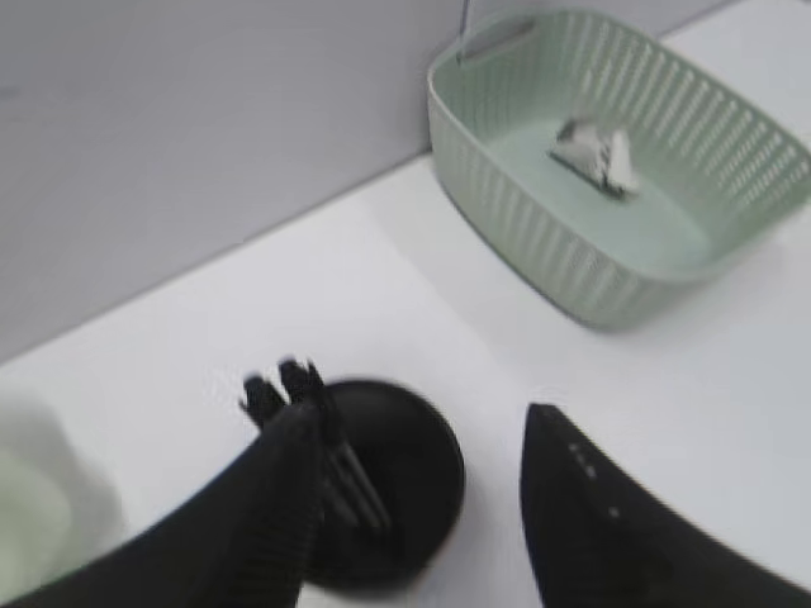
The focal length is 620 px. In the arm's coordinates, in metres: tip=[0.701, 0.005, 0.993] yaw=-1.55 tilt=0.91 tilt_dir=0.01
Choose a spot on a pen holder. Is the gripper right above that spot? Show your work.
Pen holder: pixel (382, 481)
Going straight down, the gripper lands at: (409, 558)
Gap right in the image ≈ -0.010 m
Gap up in the image ≈ 0.027 m
Image right, in the arm's axes = (cos(yaw), sin(yaw)) = (cos(-1.55), sin(-1.55)) = (0.021, -1.000)
Image up, in the arm's axes = (-sin(yaw), cos(yaw)) = (1.000, 0.021)
Move = gap right * image right + gap up * image up = -0.010 * (0.021, -1.000) + 0.027 * (1.000, 0.021) = (0.027, 0.011) m
New position = tip + move = (0.701, 0.005) + (0.027, 0.011) = (0.728, 0.016) m
Distance to move = sqrt(0.027^2 + 0.011^2) = 0.029 m
Lined up (within 0.02 m)? 0.029 >= 0.02, so no
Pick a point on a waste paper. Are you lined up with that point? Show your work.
Waste paper: pixel (596, 152)
Going straight down, the gripper lands at: (409, 558)
Gap right in the image ≈ 0.130 m
Gap up in the image ≈ 0.271 m
Image right, in the arm's axes = (cos(yaw), sin(yaw)) = (cos(-1.55), sin(-1.55)) = (0.021, -1.000)
Image up, in the arm's axes = (-sin(yaw), cos(yaw)) = (1.000, 0.021)
Move = gap right * image right + gap up * image up = 0.130 * (0.021, -1.000) + 0.271 * (1.000, 0.021) = (0.274, -0.124) m
New position = tip + move = (0.701, 0.005) + (0.274, -0.124) = (0.975, -0.119) m
Distance to move = sqrt(0.274^2 + (-0.124)^2) = 0.301 m
Lined up (within 0.02 m)? 0.301 >= 0.02, so no
